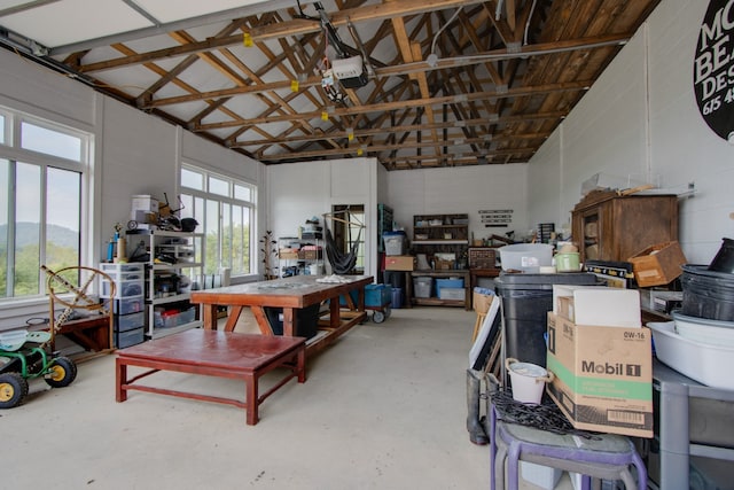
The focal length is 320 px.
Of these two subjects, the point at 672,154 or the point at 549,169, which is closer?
the point at 672,154

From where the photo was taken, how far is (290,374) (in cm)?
314

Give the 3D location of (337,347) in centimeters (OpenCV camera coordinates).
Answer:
(-39, 137, 425)

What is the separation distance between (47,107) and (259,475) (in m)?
4.86

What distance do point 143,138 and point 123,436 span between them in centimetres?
456

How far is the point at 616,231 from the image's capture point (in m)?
2.60

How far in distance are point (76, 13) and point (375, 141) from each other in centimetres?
647

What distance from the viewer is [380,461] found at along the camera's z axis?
1938 mm

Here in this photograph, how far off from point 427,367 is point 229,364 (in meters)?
2.08

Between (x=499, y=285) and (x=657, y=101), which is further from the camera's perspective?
(x=657, y=101)

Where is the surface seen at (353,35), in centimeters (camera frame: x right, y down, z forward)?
(-14, -229, 346)

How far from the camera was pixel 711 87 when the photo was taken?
7.36 feet

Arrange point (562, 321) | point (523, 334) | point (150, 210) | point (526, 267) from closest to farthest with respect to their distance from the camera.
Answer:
1. point (562, 321)
2. point (523, 334)
3. point (526, 267)
4. point (150, 210)

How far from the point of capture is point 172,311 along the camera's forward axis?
4930 millimetres

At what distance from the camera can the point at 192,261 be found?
5.44 meters

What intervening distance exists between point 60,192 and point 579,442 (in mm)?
5733

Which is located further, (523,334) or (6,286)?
(6,286)

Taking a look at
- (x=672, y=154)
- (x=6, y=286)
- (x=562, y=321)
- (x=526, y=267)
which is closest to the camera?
(x=562, y=321)

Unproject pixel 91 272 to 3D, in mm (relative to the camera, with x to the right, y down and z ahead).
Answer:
(-3768, 376, 4320)

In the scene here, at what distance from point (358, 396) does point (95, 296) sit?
3.96m

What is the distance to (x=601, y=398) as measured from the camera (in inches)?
48.9

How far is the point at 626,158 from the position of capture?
3.40 meters

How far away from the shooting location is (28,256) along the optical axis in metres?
3.77
